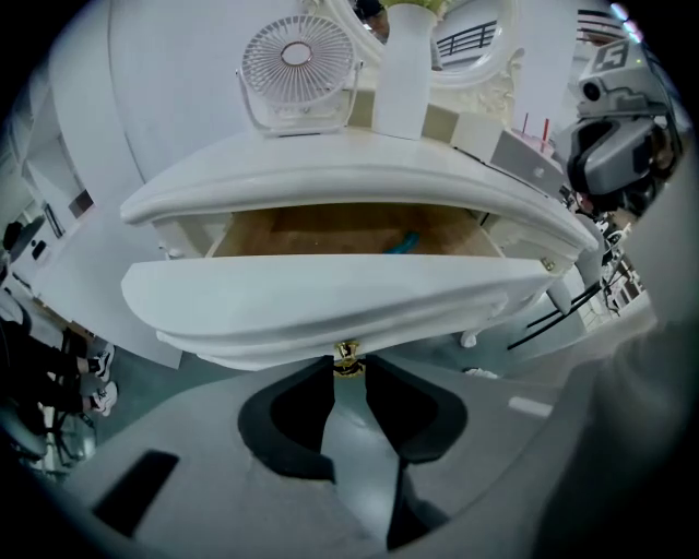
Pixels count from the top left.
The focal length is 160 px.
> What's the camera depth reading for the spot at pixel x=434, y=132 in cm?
30.3
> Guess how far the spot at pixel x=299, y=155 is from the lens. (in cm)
12.1
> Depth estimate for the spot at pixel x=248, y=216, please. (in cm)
17.4
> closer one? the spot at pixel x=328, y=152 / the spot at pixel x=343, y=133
spot at pixel x=328, y=152
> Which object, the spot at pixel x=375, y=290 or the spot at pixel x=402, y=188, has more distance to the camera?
spot at pixel x=402, y=188
